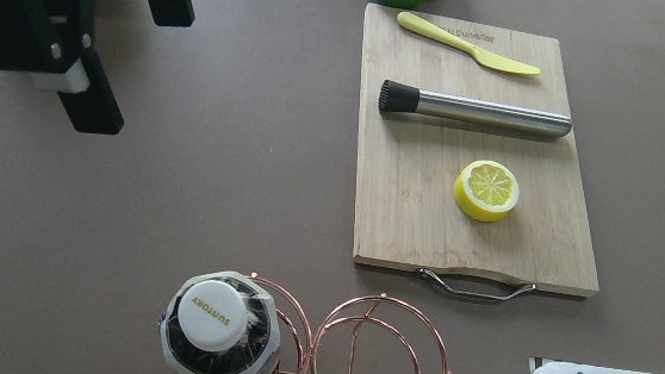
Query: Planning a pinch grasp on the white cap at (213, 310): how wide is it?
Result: Approximately 3.7 cm.
